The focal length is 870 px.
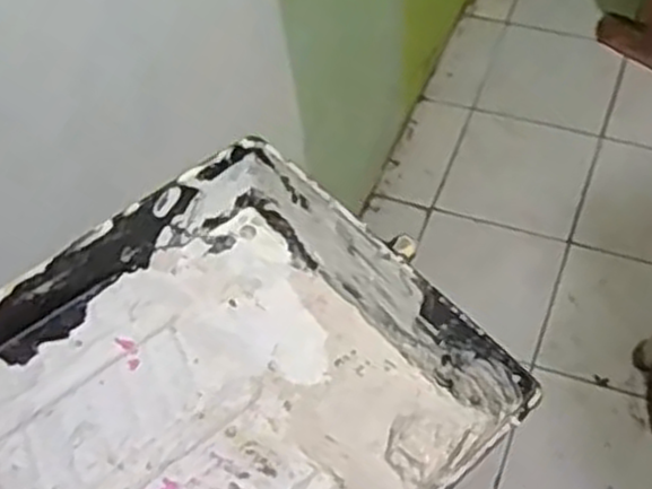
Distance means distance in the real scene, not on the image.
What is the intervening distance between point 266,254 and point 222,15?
0.430 meters

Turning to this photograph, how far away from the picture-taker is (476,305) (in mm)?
1749

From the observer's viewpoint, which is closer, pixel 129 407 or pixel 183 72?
pixel 129 407

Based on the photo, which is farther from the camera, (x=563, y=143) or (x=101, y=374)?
(x=563, y=143)

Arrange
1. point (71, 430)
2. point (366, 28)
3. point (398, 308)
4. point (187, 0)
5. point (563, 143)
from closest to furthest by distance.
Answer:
point (71, 430) → point (398, 308) → point (187, 0) → point (366, 28) → point (563, 143)

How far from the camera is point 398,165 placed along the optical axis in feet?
6.589

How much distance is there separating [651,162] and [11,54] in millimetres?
1506

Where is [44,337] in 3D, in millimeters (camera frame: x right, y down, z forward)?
(-191, 64, 606)

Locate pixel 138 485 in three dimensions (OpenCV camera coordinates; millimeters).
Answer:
(-117, 152, 549)

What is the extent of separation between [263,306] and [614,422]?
109.9 centimetres

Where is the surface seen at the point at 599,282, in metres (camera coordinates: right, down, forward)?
(0.553, 0.079, 1.726)

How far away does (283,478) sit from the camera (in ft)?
1.832

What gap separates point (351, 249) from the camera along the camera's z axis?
647 millimetres

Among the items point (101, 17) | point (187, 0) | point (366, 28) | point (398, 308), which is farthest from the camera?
point (366, 28)

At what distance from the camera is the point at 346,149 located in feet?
5.361

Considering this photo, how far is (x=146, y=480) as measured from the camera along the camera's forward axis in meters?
0.552

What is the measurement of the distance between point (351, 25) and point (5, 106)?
0.766 meters

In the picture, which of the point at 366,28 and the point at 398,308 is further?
the point at 366,28

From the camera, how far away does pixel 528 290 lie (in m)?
1.748

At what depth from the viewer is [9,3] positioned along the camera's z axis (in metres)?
0.729

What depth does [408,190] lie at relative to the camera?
1.953m

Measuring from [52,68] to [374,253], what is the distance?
0.363 metres

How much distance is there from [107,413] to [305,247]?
19.8cm
